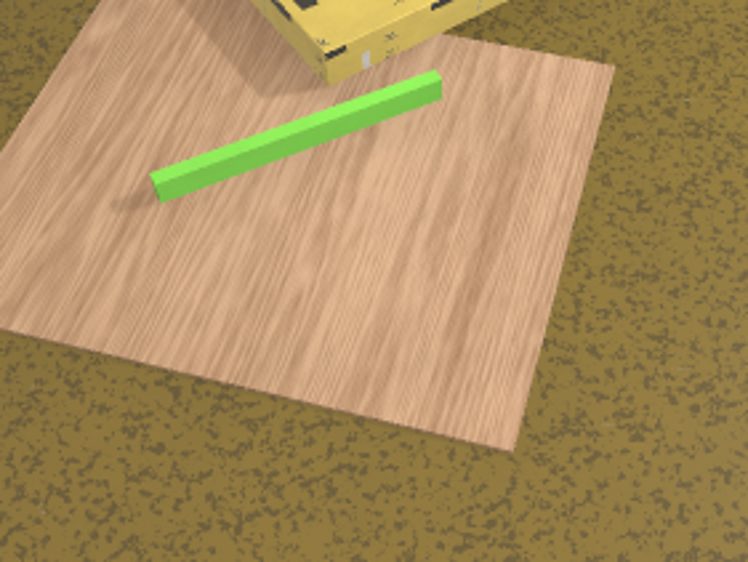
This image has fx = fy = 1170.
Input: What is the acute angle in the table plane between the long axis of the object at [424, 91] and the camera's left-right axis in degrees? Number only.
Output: 26
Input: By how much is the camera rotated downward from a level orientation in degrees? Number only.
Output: 54
